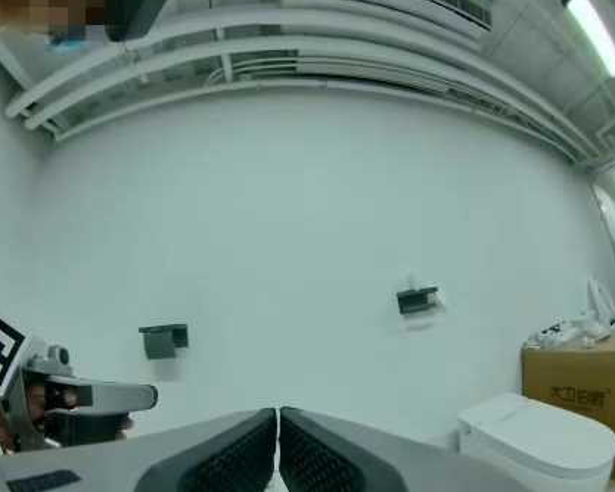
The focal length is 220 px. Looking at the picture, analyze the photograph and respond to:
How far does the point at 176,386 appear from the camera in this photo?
711mm

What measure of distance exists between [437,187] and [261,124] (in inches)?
43.16

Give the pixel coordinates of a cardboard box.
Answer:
(590, 380)

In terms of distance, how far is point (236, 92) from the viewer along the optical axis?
1380 millimetres

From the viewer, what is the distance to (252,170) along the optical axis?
1140 millimetres

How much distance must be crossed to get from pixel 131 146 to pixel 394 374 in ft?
6.306

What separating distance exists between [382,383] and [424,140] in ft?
4.983

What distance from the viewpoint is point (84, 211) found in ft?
3.057

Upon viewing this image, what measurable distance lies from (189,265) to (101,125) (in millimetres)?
1404

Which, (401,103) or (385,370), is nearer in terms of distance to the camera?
(385,370)

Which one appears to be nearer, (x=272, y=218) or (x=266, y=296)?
(x=266, y=296)

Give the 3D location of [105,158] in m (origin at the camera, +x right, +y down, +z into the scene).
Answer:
(-1.228, -0.628, 1.075)

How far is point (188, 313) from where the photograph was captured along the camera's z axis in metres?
0.835

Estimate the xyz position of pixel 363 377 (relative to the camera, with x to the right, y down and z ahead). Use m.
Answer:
(0.257, 0.556, 0.846)

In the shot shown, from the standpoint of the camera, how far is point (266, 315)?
2.895 feet

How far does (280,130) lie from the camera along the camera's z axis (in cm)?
127.4

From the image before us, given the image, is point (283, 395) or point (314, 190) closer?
point (283, 395)

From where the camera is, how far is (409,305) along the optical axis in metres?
0.959
